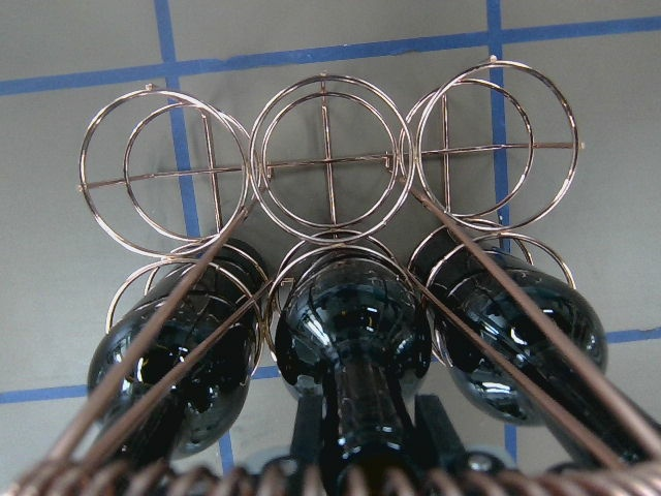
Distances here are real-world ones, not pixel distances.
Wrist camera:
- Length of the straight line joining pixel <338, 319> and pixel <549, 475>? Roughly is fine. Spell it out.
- Eleven centimetres.
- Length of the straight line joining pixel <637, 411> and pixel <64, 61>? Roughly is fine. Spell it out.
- Forty centimetres.
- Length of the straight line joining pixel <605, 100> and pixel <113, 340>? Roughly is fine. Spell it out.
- Thirty-six centimetres.
